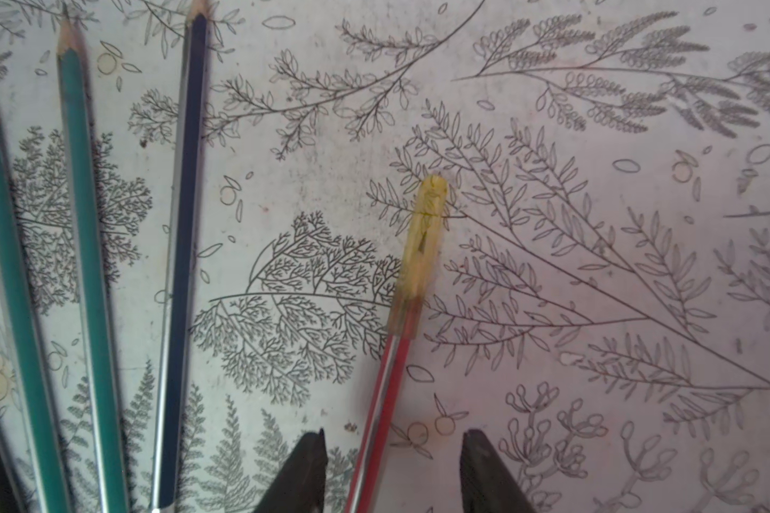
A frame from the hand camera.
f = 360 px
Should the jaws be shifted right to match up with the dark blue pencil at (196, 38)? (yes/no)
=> No
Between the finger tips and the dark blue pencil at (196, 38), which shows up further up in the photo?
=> The dark blue pencil at (196, 38)
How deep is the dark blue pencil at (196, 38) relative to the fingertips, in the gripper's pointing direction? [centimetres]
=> 7.6 centimetres
